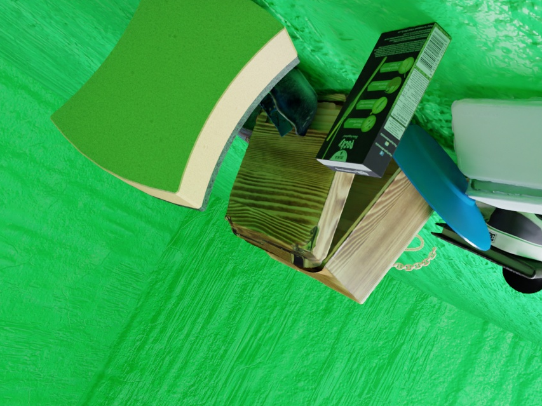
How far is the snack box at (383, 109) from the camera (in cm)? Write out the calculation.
Edges: (427, 24), (348, 173)
True span ≈ 16.0 cm
Span in the image = √((427 − 348)² + (173 − 24)²) = 169 px
Focal length ≈ 580 px
Depth = focal length × true span / span in the image = 580 × 16.0 / 169 = 54.9 cm
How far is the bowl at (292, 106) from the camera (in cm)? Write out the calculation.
Edges: (273, 86), (306, 133)
True span ≈ 7.9 cm
Span in the image = √((306 − 273)² + (133 − 86)²) = 57 px
Depth = focal length × true span / span in the image = 580 × 7.9 / 57 = 80.4 cm
